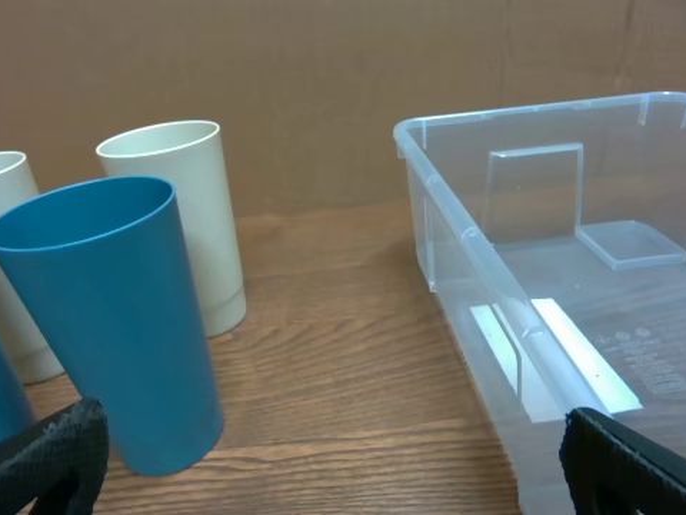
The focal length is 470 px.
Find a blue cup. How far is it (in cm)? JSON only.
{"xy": [85, 243], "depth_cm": 19.9}
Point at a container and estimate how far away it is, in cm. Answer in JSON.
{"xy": [602, 206], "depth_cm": 46.8}
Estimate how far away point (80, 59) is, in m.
0.512
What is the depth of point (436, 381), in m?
0.329
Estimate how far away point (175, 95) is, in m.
0.538
